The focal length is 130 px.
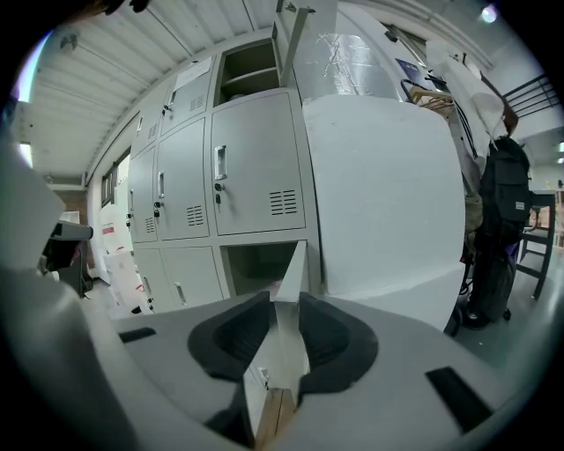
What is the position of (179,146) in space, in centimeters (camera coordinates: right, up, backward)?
(-38.5, 29.7, -37.4)

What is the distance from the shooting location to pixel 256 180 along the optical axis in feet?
1.140

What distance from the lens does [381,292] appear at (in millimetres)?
270

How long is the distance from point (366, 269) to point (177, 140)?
74.5 centimetres

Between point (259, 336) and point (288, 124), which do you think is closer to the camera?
point (259, 336)

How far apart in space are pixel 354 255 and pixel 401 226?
0.138 m

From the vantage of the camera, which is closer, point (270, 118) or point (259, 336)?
point (259, 336)

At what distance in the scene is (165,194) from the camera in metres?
0.401

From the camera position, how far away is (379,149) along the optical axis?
0.246 m

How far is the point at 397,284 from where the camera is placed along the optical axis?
0.267 metres

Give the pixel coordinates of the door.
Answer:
(295, 263)

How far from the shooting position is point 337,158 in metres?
0.265

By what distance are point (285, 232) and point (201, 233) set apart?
0.274m

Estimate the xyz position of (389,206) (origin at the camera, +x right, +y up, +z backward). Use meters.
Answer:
(0.244, 0.047, -0.258)

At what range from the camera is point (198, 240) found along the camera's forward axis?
39.3 centimetres

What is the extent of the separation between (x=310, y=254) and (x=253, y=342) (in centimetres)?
28.6

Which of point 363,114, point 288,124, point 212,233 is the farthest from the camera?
point 212,233

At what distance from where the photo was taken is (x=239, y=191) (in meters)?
0.357
